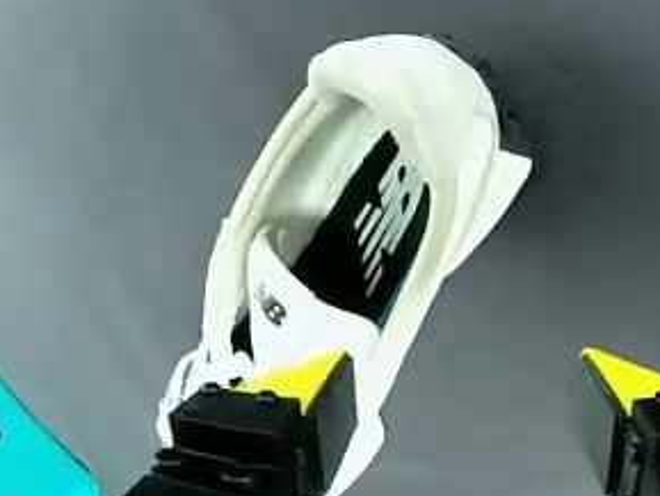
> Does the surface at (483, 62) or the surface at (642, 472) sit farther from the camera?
The surface at (483, 62)
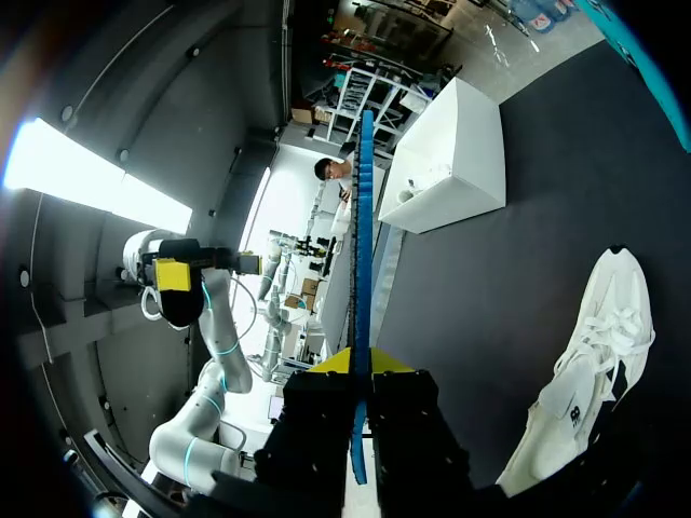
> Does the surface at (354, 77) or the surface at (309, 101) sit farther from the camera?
The surface at (309, 101)
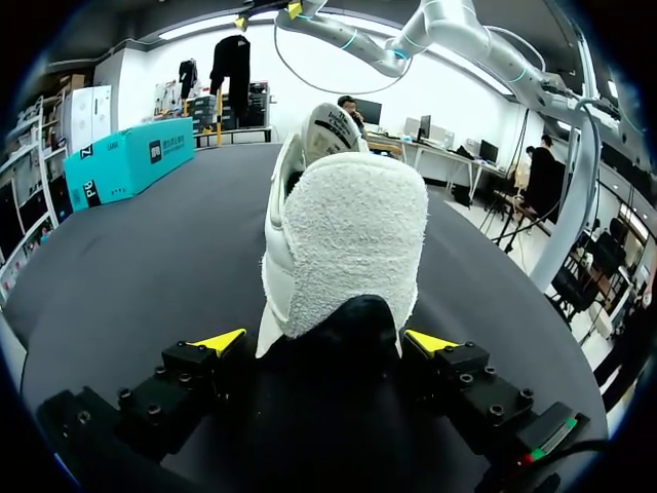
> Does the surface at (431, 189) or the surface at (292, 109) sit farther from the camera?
The surface at (431, 189)
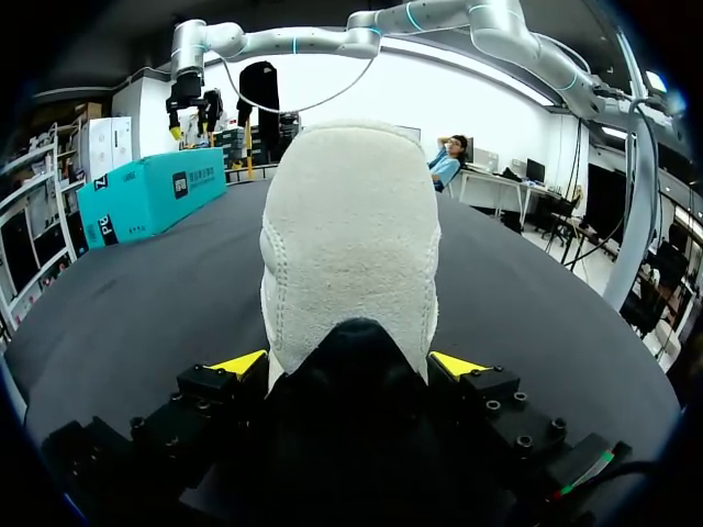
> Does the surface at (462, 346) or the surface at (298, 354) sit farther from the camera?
The surface at (462, 346)
